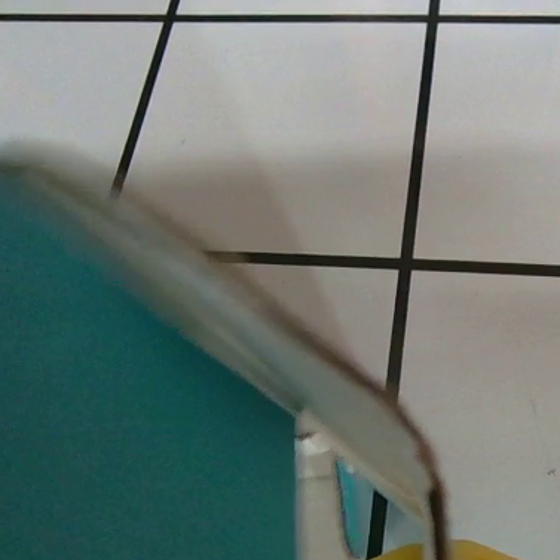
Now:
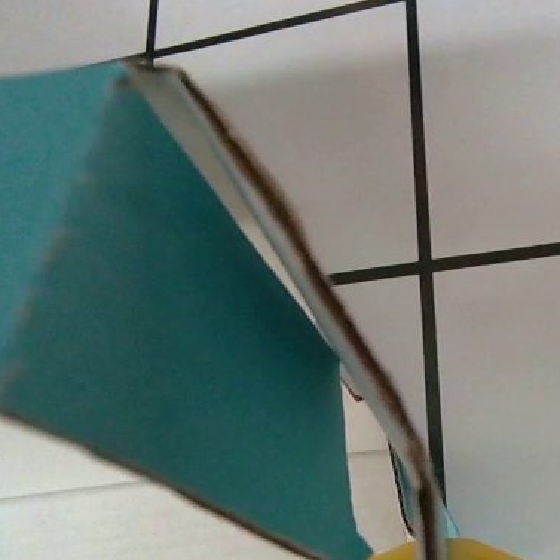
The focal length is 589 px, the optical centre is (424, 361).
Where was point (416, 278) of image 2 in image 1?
[395, 273]
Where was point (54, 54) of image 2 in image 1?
out of view
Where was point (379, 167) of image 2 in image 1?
[377, 166]
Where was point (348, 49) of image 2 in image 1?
[367, 57]
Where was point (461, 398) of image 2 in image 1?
[419, 391]
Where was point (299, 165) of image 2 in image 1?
[301, 150]
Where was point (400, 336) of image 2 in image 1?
[370, 323]
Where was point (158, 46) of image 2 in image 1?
[183, 16]
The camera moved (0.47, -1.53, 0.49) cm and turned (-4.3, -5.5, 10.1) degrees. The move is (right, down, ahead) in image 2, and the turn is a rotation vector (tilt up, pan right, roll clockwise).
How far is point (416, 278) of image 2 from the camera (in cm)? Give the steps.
Match in image 1: (395, 273)
Lens distortion: small
Without the rotation = (395, 273) rotated by (4.3, 5.5, -10.1) degrees = (432, 229)
Disparity in y = 229 - 278 = -49 px
Pixels from centre = 229 - 361 = -132 px
Depth = (focal length · move down - pixels from centre · move ahead) / disparity = (589 · (-1.53) - (-132) · 0.49) / (-49) = (-901.17 - (-64.68)) / (-49) = -836.49 / (-49) = 17.1 cm
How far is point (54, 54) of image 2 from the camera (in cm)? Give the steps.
Match in image 1: out of view, so can't triangulate
Depth by eye ≈ 22.7 cm
